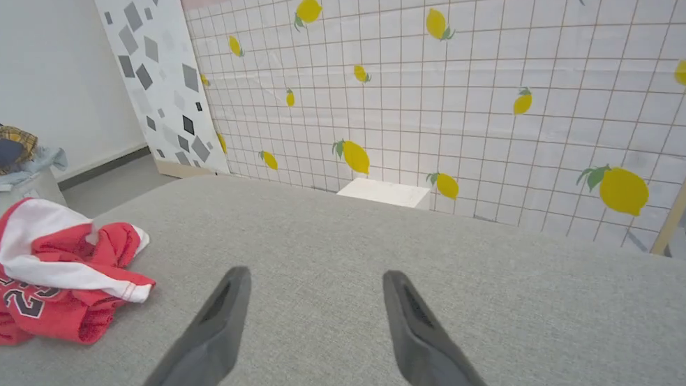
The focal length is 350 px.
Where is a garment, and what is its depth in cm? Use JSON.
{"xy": [38, 275], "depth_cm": 27.0}
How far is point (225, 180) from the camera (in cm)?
56.8
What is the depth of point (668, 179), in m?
0.586
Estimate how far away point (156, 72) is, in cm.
128.4
